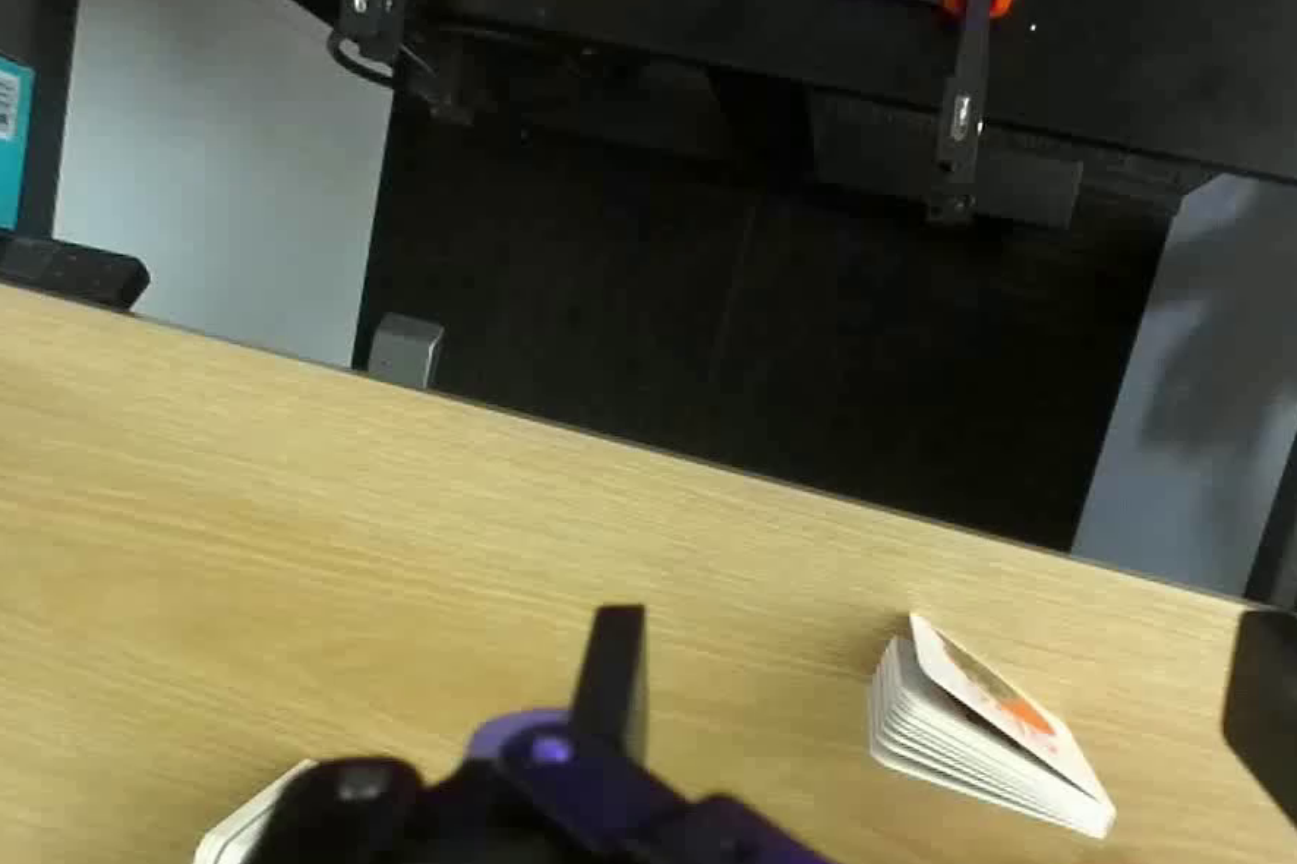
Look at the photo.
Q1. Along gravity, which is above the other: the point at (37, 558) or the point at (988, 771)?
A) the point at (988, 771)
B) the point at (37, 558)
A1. A

